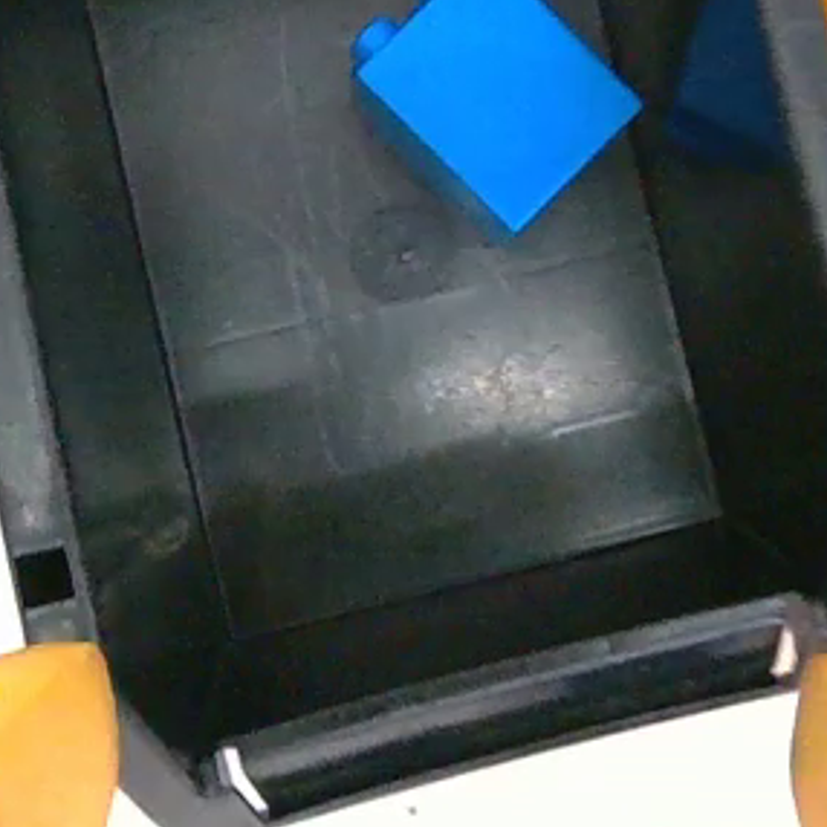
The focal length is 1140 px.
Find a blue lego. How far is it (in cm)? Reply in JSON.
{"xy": [495, 102], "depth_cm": 19.3}
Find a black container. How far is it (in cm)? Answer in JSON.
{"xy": [397, 498], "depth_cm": 22.0}
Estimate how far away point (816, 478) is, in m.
0.171
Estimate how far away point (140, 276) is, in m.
0.214
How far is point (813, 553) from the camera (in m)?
0.178
